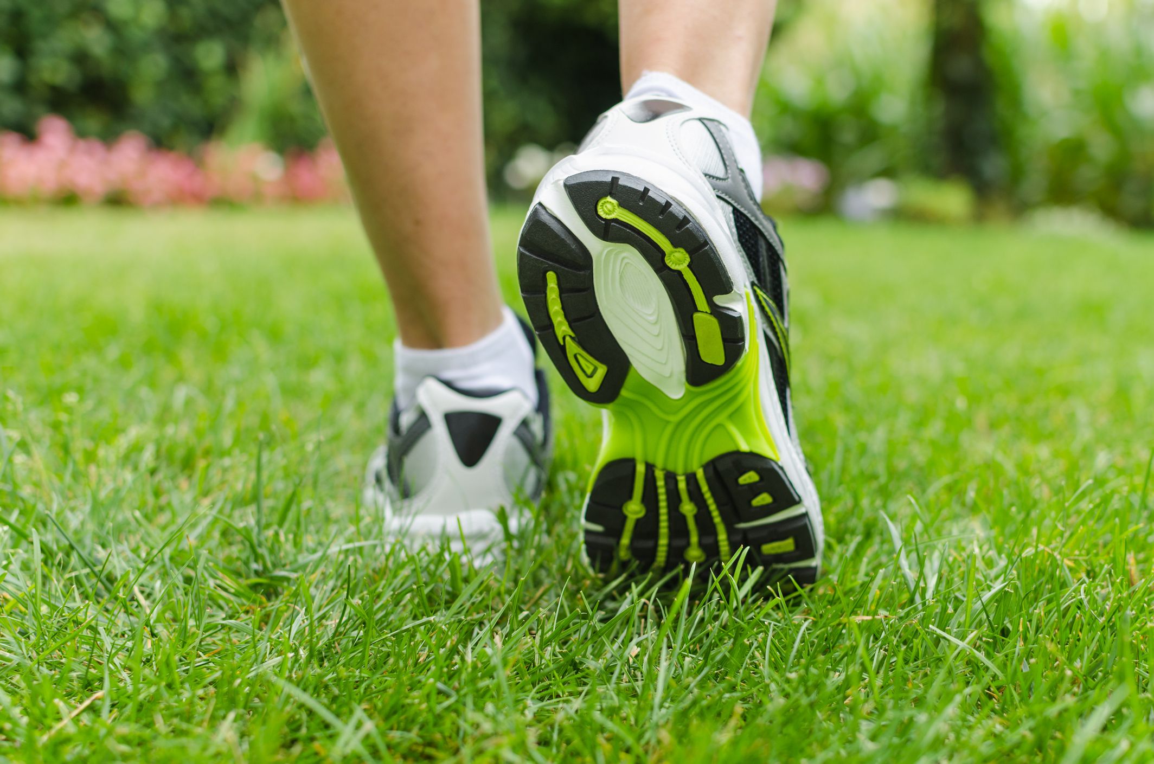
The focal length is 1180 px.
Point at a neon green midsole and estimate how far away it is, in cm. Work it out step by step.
Position in the image: (689, 418)
Endpoints: (601, 445), (758, 399)
Size in the image = sqrt((758 - 601)^2 + (445 - 399)^2) = 164 px
Physical size: about 6.7 cm
Depth = focal length * physical size / size in the image = 1180 * 6.7 / 164 = 48.2 cm
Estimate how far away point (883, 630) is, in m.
0.459
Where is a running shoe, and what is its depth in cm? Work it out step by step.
Position in the image: (673, 344)
Endpoints: (617, 105), (722, 559)
Size in the image = sqrt((722 - 617)^2 + (559 - 105)^2) = 466 px
Physical size: about 18.6 cm
Depth = focal length * physical size / size in the image = 1180 * 18.6 / 466 = 47.1 cm
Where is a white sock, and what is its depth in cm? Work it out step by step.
Position in the image: (470, 364)
Endpoints: (393, 374), (532, 355)
Size in the image = sqrt((532 - 393)^2 + (374 - 355)^2) = 140 px
Physical size: about 7.1 cm
Depth = focal length * physical size / size in the image = 1180 * 7.1 / 140 = 59.8 cm
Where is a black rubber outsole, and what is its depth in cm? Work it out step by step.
Position in the image: (698, 505)
Endpoints: (585, 514), (809, 520)
Size in the image = sqrt((809 - 585)^2 + (520 - 514)^2) = 224 px
Physical size: about 9.4 cm
Depth = focal length * physical size / size in the image = 1180 * 9.4 / 224 = 49.5 cm
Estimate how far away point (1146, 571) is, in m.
0.498
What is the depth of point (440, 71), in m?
0.544
